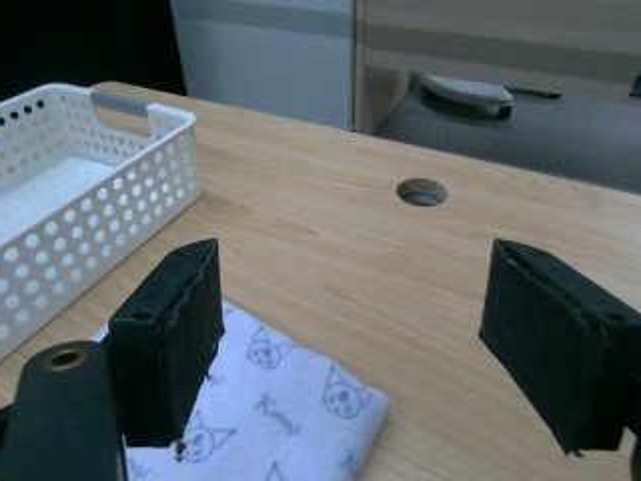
[request] Please tell me the depth of the point at (349,47) as seen from the camera. Report lengths in centimeters. Digits only.
[reply] 140.0
[request] Please tell me the depth of the point at (299,441) as seen from the camera. Report lengths in centimeters. Digits only.
[reply] 22.2
[request] Taking depth into account, what's the distance between the point at (379,373) and the point at (149,211) (centimeters)? Digits only.
[reply] 23.3
[request] Need the closer of the point at (373,71) and the point at (379,373) to the camera.
[reply] point at (379,373)
